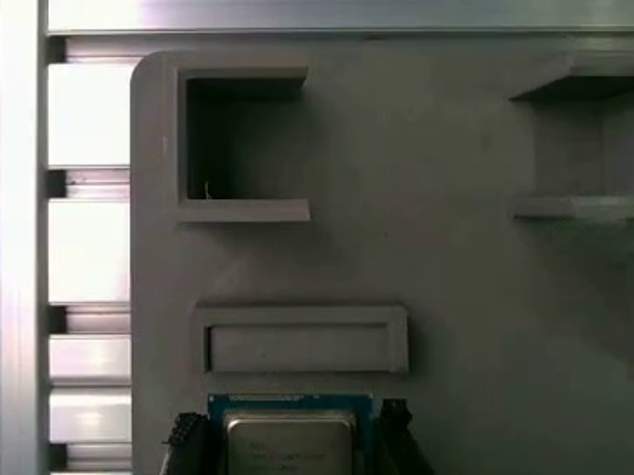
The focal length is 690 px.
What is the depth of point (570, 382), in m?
0.194
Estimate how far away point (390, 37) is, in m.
0.206
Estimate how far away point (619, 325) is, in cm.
19.4
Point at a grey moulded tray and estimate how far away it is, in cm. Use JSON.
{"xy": [622, 120], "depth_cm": 18.3}
